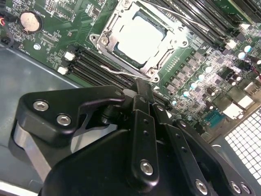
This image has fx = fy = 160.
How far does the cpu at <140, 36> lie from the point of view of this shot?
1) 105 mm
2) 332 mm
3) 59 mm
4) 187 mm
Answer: 4) 187 mm
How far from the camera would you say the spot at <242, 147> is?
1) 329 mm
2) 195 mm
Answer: 2) 195 mm
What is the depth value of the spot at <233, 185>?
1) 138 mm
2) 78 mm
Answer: 2) 78 mm
